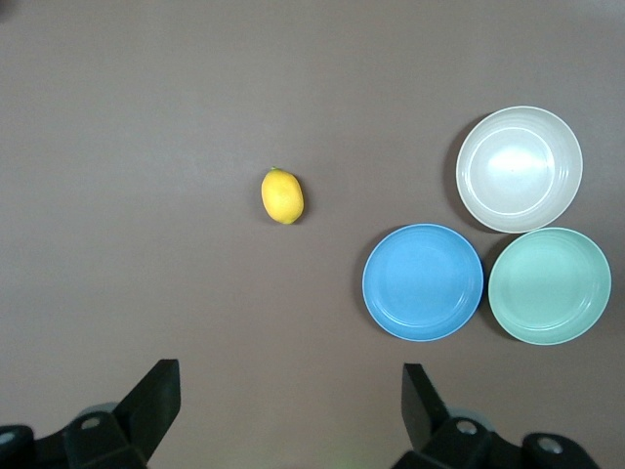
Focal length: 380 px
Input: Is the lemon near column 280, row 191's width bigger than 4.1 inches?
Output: No.
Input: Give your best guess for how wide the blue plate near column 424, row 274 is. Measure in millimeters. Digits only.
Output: 196
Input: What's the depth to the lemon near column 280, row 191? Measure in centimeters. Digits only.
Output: 57.2
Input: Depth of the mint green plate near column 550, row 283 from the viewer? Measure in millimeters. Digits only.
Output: 627
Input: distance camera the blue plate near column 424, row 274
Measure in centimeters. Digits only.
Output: 63.6
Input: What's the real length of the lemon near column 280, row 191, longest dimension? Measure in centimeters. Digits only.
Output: 9.2
